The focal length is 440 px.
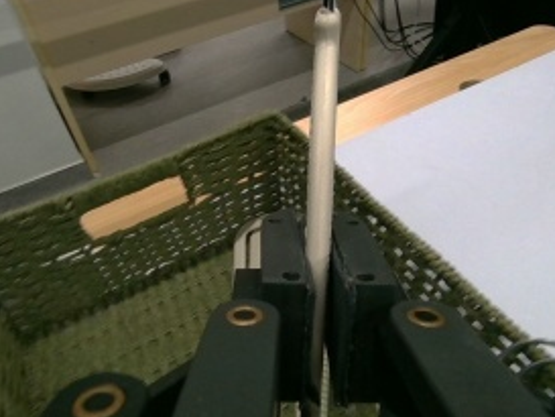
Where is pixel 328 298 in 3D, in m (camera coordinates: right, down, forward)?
(0.010, 0.018, 0.090)

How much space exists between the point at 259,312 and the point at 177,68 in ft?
6.881

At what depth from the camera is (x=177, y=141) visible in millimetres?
1603

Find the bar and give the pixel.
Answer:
(322,151)

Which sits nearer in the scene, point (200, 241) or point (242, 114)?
point (200, 241)

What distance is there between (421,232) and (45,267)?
32.1cm

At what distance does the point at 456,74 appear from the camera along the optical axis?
0.654 m

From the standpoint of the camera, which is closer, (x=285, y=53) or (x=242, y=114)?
(x=242, y=114)

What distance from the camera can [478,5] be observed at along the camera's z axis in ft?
4.915

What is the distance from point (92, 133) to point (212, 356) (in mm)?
1788

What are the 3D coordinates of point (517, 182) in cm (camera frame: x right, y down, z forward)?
(24.4, -2.7, 45.5)

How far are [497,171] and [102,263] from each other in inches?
15.68

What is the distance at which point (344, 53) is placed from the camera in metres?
1.904

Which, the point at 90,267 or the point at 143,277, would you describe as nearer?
the point at 90,267

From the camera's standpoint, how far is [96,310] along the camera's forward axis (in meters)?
0.365

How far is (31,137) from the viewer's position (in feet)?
4.272

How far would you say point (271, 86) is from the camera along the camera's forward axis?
1834 mm

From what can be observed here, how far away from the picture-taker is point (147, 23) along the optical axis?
1.348 meters
